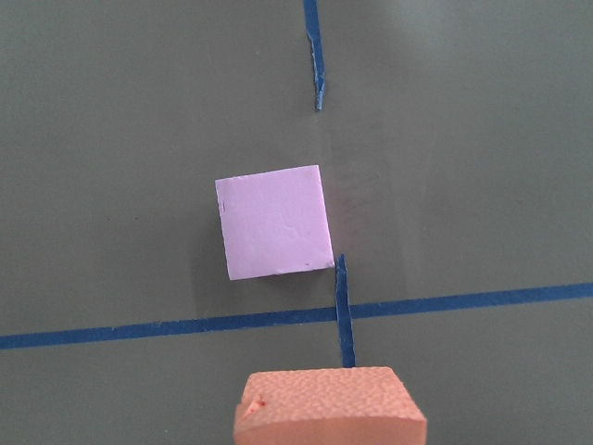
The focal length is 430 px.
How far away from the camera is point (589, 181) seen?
30.5cm

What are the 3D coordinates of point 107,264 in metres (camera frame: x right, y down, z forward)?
(-0.139, 0.030, 0.316)

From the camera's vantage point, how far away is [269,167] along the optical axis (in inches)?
12.41

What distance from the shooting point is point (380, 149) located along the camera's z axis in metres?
0.312

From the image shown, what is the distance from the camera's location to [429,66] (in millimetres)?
314

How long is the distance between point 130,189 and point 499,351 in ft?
0.952

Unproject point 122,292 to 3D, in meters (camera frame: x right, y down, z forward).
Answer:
(-0.127, 0.050, 0.315)

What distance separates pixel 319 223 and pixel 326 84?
4.78 inches

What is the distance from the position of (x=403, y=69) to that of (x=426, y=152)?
0.209ft

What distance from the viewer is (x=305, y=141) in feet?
1.033

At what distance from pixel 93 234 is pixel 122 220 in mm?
24

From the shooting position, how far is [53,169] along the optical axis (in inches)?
12.67

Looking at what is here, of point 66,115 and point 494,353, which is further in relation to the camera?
point 66,115

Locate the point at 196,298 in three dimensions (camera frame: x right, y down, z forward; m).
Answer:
(-0.072, 0.054, 0.312)

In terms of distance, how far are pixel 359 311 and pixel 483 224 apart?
0.355 ft

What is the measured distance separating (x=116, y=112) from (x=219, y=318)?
0.171 metres

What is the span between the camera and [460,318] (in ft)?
0.998

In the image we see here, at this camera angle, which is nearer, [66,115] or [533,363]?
[533,363]

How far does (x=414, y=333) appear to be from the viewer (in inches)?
12.00

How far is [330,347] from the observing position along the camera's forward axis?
307 mm
